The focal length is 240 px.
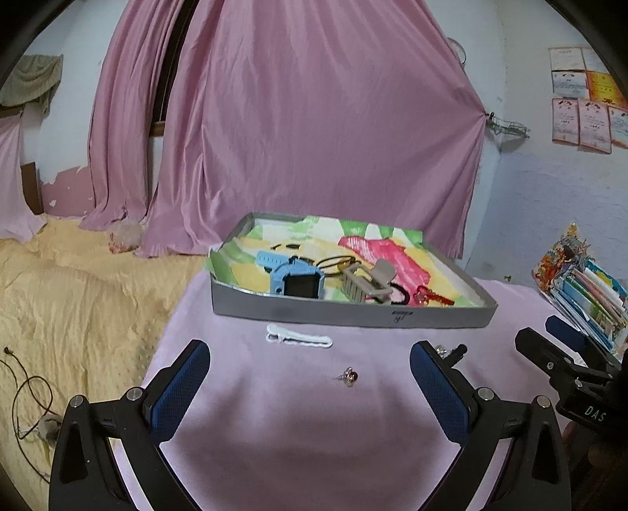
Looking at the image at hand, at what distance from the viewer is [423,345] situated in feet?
0.324

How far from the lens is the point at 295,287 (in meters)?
0.227

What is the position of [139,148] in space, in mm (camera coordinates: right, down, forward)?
(-904, -660, 907)

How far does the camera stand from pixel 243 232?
36.1 centimetres

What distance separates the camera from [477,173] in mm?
1068

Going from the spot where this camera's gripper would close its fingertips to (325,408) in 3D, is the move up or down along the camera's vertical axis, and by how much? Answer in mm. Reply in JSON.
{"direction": "down", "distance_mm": 57}

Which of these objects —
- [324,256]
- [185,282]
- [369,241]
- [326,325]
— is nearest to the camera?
[326,325]

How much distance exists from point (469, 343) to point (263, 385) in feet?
0.754

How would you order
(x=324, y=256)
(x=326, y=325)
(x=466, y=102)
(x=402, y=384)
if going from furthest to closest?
(x=466, y=102) → (x=324, y=256) → (x=326, y=325) → (x=402, y=384)

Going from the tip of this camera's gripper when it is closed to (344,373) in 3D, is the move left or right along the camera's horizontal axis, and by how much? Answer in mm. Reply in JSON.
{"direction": "right", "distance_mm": 26}

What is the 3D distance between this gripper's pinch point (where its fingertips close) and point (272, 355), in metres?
0.067

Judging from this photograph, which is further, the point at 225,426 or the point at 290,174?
the point at 290,174

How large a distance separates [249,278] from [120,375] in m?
0.350

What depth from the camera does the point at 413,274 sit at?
1.192 ft

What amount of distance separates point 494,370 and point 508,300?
249 mm

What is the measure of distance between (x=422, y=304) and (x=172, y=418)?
29.3 centimetres

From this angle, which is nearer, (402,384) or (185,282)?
(402,384)

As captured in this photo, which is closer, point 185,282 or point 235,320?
point 235,320

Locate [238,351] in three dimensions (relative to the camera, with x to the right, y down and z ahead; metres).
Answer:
(-0.058, 0.061, 0.179)

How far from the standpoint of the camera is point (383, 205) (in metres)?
1.051

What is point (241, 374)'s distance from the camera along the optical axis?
0.524ft

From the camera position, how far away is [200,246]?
74.3 centimetres

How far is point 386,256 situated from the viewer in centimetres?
40.2

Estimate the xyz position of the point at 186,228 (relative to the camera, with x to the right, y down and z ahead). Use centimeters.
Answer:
(-44.5, -16.3, 77.5)

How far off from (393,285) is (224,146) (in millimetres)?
868

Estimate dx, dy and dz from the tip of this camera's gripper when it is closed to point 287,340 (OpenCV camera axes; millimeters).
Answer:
(-20, 22, 69)

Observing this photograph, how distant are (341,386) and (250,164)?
935 mm
